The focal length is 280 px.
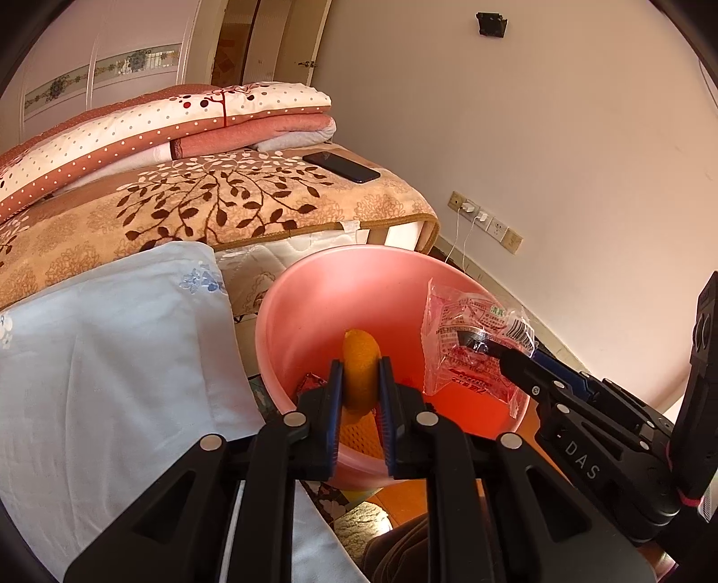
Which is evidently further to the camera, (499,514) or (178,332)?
(178,332)

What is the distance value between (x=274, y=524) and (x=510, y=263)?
1306mm

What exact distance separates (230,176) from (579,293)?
1.249 m

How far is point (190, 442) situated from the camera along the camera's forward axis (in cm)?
13.2

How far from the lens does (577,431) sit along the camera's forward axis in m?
0.070

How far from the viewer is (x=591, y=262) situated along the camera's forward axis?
2.688 ft

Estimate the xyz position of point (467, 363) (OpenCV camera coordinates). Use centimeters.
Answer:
(6.4, 4.1, 15.4)

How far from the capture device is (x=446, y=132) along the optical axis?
1.182 metres

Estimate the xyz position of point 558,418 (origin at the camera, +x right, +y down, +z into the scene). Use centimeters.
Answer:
(7.9, 4.9, 8.1)

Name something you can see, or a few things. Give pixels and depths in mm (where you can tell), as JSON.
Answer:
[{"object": "orange peel", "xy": [361, 372], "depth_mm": 111}, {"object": "pink bin", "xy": [287, 314], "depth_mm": 233}, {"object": "red wrapper", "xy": [310, 384]}]

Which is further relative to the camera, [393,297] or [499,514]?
[393,297]

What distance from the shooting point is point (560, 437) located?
7.6 centimetres

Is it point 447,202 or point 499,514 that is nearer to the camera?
point 499,514

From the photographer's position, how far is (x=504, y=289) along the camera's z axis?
3.864 ft

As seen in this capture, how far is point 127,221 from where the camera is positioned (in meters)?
0.266

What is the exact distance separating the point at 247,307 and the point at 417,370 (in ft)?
0.974

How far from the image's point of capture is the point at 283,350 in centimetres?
24.0

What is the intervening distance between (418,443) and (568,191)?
3.958 feet
